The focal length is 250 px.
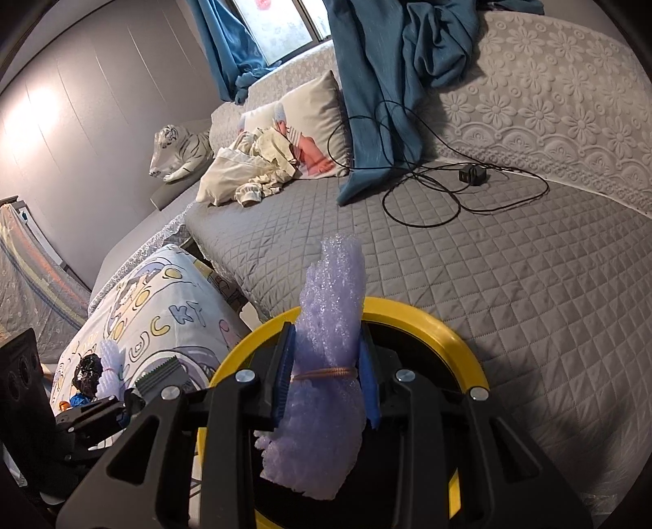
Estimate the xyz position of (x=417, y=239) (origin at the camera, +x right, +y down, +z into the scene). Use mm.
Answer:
(173, -48, 448)

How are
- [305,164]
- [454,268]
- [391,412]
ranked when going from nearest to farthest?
[391,412], [454,268], [305,164]

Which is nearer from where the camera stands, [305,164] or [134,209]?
[305,164]

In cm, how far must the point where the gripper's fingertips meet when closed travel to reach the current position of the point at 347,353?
2.5

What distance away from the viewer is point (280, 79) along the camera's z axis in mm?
989

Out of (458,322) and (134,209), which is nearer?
(458,322)

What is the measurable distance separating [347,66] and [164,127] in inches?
69.37

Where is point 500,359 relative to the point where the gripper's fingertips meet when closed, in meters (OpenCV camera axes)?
(0.212, 0.079, 0.106)

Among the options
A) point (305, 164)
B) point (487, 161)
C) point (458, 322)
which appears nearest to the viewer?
point (458, 322)

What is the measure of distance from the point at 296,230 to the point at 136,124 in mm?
2210

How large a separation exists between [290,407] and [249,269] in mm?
549

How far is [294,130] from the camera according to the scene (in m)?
0.82

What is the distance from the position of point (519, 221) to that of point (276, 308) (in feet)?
1.80

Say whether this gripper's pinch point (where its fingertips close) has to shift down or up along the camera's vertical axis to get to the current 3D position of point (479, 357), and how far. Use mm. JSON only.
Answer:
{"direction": "down", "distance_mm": 77}

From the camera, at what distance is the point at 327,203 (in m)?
0.68

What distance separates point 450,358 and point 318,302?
15.5cm

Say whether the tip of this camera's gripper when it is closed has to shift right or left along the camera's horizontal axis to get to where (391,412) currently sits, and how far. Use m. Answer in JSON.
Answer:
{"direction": "right", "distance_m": 0.018}

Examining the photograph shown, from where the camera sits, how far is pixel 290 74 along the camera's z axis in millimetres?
926

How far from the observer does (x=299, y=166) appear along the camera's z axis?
2.849ft

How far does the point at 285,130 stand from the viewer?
85.4 cm

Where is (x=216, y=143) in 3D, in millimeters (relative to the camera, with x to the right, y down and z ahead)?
(-919, -1028, 1799)

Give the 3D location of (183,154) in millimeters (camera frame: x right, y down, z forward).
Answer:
(-1231, -963, 1770)

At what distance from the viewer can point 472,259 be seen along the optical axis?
365 mm

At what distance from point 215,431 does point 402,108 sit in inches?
29.11

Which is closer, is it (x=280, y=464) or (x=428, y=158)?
(x=280, y=464)

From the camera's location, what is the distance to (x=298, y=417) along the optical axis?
0.09 m

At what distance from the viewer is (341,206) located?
2.087 feet
